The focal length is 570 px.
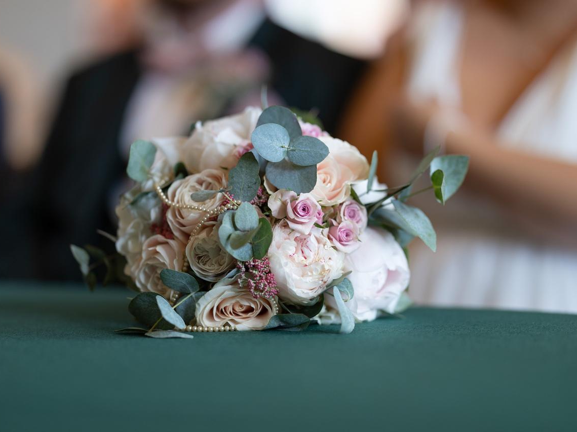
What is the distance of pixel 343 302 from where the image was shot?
1.57ft

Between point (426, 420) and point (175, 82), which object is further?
point (175, 82)

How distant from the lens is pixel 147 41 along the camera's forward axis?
81.8 inches

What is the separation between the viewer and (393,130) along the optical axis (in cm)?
125

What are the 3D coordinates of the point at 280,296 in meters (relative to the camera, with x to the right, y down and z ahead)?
(-0.01, 0.07, 0.50)

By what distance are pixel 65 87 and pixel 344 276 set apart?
202cm

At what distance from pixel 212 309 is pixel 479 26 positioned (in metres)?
1.17

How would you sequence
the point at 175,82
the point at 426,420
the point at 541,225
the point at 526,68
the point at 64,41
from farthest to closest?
the point at 64,41 → the point at 175,82 → the point at 526,68 → the point at 541,225 → the point at 426,420

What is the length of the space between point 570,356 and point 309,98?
1488mm

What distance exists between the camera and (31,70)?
132 inches

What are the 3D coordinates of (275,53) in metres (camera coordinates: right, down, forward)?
(-0.04, -0.54, 1.87)

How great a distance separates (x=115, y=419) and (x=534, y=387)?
0.22m

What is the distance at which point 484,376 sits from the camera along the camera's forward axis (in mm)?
327

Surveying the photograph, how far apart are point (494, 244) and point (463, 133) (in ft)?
0.79

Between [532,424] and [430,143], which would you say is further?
[430,143]

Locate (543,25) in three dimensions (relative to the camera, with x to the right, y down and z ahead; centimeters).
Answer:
(58, -43, 129)

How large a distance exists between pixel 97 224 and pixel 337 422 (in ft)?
5.45

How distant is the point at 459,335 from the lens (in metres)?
0.46

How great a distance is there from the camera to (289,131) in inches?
19.8

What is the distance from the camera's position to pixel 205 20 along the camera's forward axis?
6.48ft

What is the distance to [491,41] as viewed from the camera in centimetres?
136

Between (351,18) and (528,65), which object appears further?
(351,18)

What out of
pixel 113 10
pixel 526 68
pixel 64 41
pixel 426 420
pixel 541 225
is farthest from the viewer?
pixel 64 41
